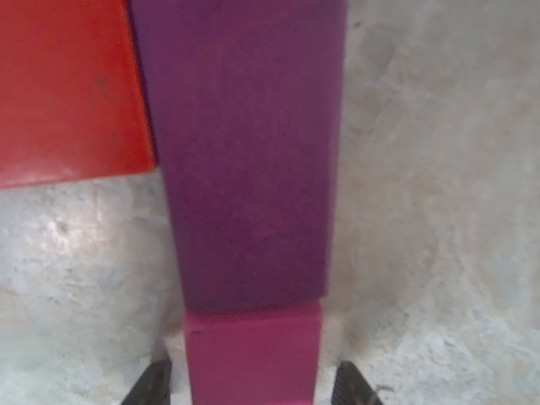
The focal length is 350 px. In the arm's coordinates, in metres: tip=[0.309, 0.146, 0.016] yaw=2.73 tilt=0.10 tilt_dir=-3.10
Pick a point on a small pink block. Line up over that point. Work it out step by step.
Small pink block: at (251, 350)
Spot straight below the gripper: (253, 374)
Offset right in the image ≈ -0.001 m
Offset up in the image ≈ 0.023 m
Image right, in the arm's axes = (cos(yaw), sin(yaw)) = (cos(2.73), sin(2.73)) = (-0.916, 0.400)
Image up, in the arm's axes = (-sin(yaw), cos(yaw)) = (-0.400, -0.916)
Move = offset right * image right + offset up * image up = -0.001 * (-0.916, 0.400) + 0.023 * (-0.400, -0.916) = (-0.008, -0.021) m
Goal = tip + move = (0.309, 0.146) + (-0.008, -0.021) = (0.301, 0.125) m
Distance to move = sqrt((-0.008)^2 + (-0.021)^2) = 0.022 m
Lined up to begin with (within 0.02 m)? 0.022 >= 0.02, so no
